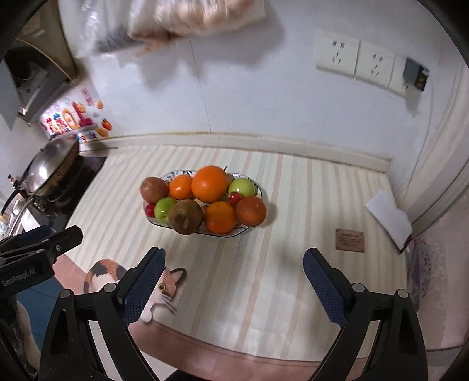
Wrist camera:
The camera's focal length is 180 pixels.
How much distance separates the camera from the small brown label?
31.9 cm.

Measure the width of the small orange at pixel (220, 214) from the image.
5.8 cm.

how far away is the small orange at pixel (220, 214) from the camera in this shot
32.4 cm.

